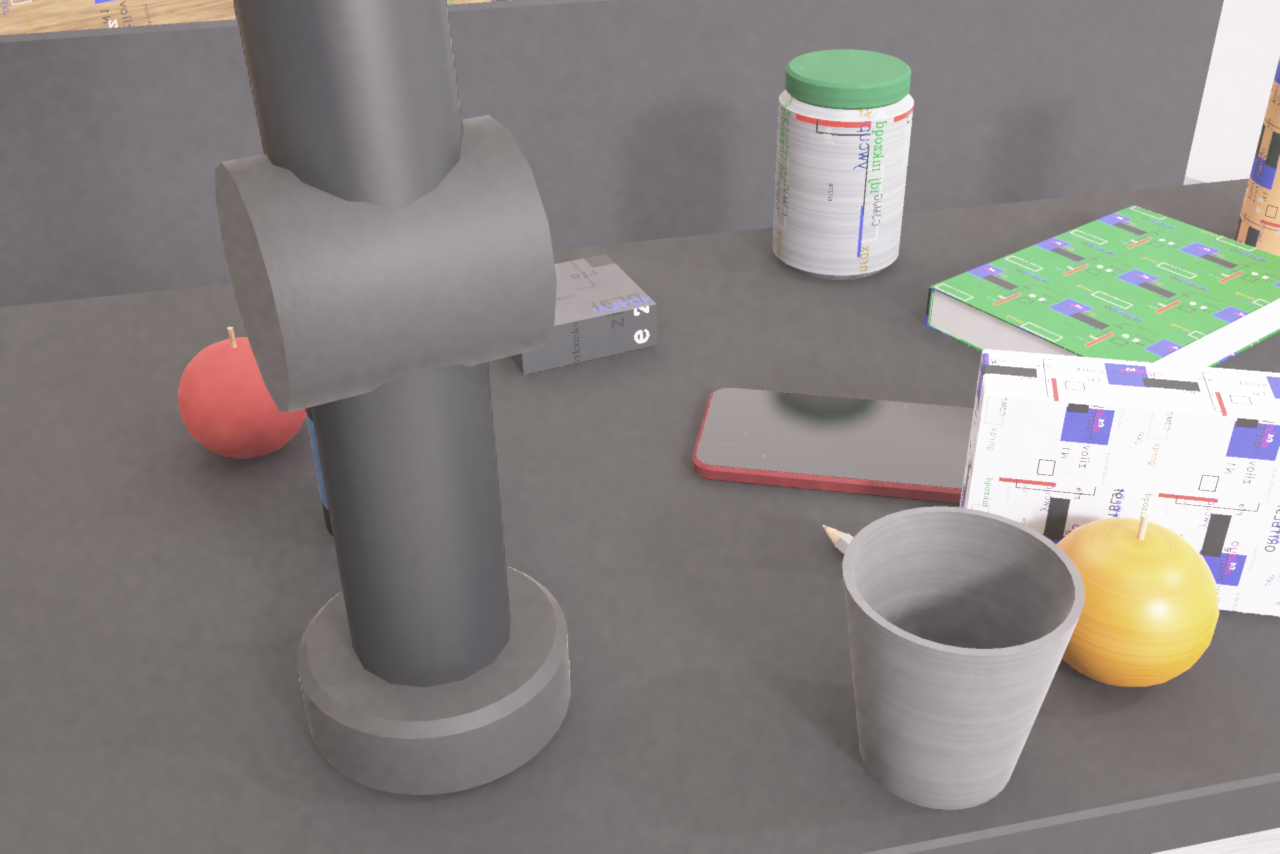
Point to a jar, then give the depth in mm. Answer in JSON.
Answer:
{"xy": [841, 163], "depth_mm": 749}

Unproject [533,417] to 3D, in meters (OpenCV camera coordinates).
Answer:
(-0.055, -0.005, 0.663)

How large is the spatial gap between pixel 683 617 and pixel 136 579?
236 mm

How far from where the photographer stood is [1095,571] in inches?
18.38

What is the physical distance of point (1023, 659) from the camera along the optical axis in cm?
39.4

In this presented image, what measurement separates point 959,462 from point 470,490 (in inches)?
11.06

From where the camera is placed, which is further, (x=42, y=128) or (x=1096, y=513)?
(x=42, y=128)

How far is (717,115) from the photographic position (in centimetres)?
102.5

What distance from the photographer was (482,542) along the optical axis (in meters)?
0.430

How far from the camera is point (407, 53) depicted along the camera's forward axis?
346 millimetres

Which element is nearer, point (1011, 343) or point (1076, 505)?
point (1076, 505)

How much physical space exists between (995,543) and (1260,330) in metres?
0.359

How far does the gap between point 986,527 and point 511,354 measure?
0.584 feet

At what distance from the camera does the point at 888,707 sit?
423mm

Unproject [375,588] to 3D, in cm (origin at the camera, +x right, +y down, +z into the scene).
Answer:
(-8.7, 5.3, 42.6)

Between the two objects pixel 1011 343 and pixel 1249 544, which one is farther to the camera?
pixel 1011 343

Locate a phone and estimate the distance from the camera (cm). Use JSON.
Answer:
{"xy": [834, 444], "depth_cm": 62.3}

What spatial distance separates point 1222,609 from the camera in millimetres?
528

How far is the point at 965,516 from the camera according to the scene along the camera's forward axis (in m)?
0.452
